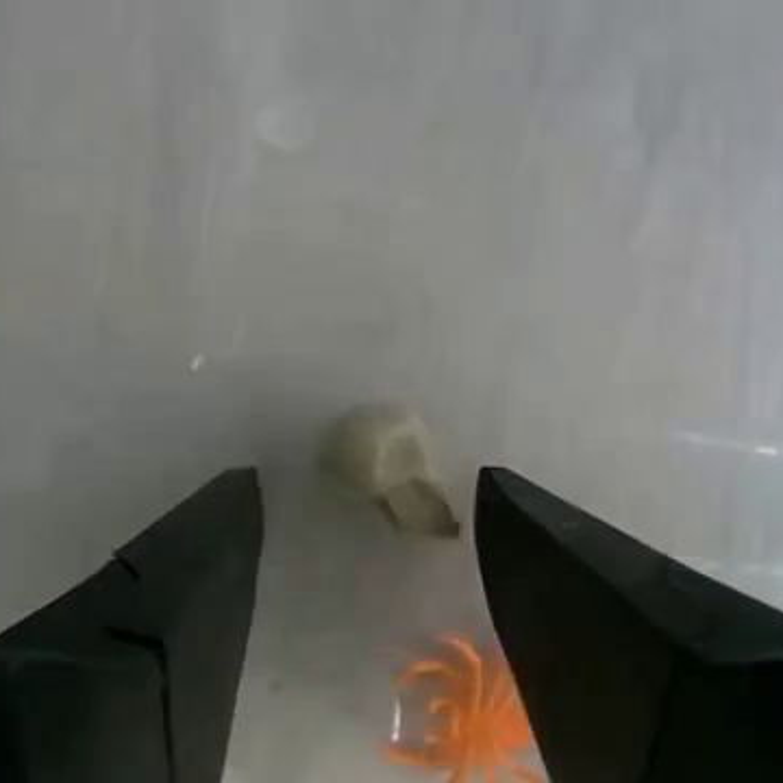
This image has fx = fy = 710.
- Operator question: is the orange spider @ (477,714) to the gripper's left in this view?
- no
